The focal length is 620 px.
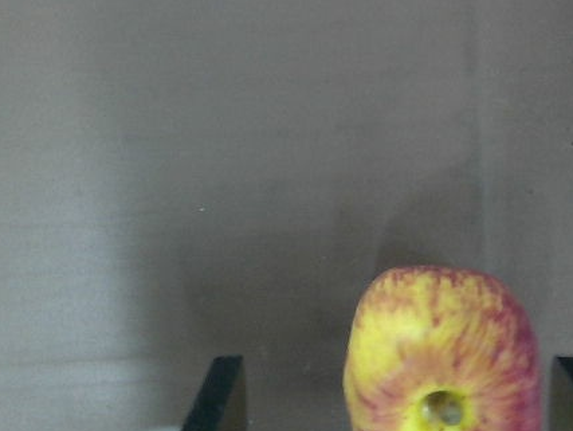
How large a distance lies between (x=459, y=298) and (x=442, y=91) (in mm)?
88

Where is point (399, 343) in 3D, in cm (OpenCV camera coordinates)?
(3.2, 3.6, 17.4)

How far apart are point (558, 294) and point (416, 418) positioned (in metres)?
0.095

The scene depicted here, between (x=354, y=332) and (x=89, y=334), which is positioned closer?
(x=354, y=332)

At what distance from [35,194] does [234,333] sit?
9.4 centimetres

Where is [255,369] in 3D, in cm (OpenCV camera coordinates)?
(-1.2, 6.1, 25.1)

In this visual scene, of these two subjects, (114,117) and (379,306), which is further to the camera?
(114,117)

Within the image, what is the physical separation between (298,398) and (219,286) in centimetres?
5.4

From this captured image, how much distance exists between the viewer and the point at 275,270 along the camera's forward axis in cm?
24.5

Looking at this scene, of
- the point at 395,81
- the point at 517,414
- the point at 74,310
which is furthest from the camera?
the point at 74,310

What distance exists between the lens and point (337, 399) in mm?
250

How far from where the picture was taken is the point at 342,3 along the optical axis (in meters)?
0.229

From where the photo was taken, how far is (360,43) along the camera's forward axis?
231 mm

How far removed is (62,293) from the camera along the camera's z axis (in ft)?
0.828

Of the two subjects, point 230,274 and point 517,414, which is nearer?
point 517,414

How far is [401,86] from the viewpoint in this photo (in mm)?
232

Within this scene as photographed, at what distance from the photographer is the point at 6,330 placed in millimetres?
256

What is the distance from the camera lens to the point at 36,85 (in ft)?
0.795

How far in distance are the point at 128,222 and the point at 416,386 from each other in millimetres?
129

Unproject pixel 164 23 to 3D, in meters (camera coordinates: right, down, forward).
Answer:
(-0.046, -0.072, 0.236)

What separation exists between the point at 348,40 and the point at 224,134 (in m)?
0.059

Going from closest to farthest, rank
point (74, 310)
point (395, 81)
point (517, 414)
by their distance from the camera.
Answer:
point (517, 414) → point (395, 81) → point (74, 310)

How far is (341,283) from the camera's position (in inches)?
9.59
